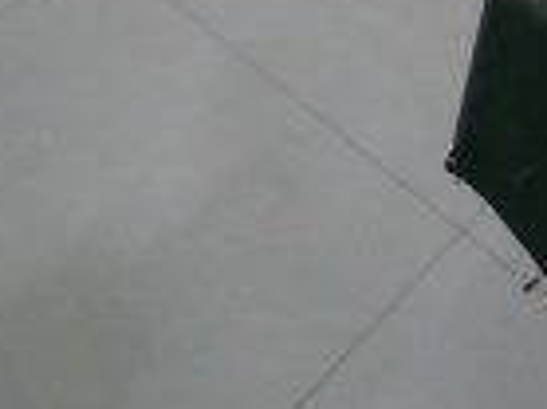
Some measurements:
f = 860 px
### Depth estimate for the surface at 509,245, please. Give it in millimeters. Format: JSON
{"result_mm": 160}

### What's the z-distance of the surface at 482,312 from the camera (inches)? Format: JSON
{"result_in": 6.1}

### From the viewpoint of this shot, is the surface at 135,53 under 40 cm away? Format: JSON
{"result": true}

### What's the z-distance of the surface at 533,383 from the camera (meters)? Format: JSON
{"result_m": 0.150}

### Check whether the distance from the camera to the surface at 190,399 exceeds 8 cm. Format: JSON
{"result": true}

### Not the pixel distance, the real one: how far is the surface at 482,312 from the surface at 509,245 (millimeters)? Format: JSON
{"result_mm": 14}

